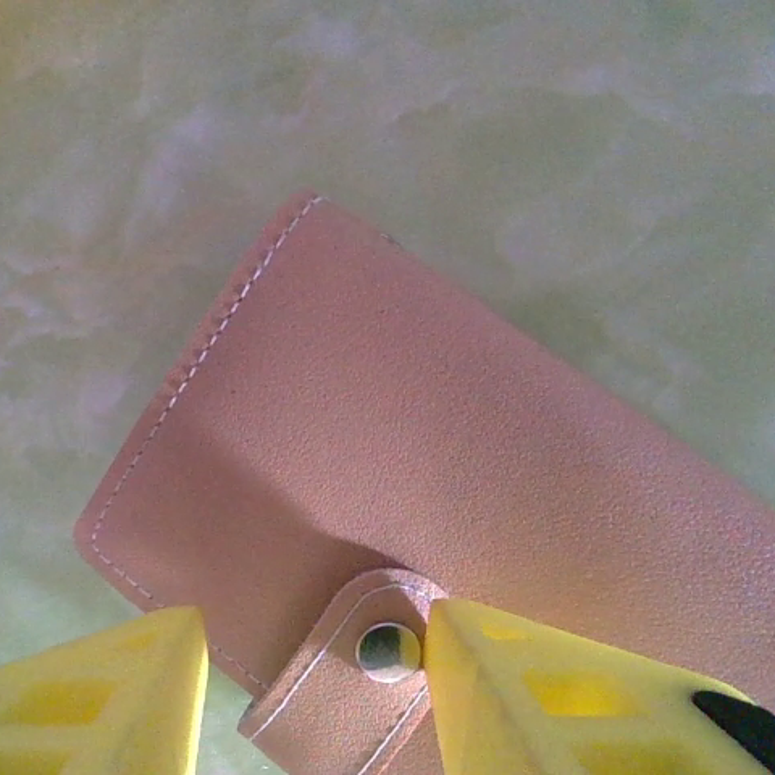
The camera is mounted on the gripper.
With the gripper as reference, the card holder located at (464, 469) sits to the right.
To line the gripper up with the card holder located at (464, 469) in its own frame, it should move 21 mm to the right and 23 mm up.
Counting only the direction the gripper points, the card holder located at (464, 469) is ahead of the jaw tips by 9 mm.
